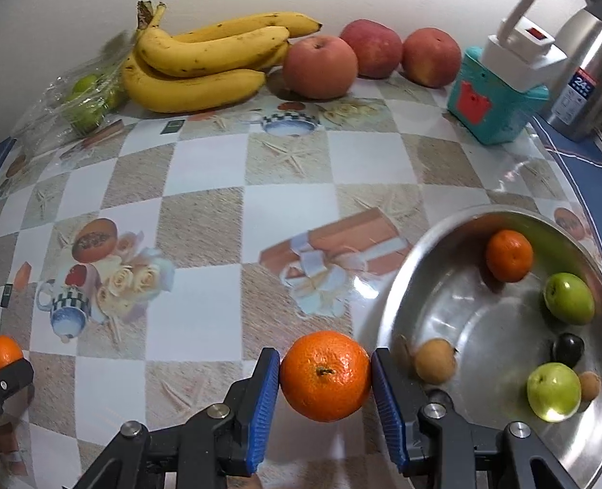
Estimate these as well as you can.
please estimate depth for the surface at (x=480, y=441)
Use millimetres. 57mm
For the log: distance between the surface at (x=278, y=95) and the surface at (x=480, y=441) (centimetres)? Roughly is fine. 31cm
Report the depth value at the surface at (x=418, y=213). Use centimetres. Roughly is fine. 20cm
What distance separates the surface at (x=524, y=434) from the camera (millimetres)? 51mm
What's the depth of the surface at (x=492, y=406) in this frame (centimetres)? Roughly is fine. 14cm
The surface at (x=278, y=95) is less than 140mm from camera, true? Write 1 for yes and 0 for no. 0
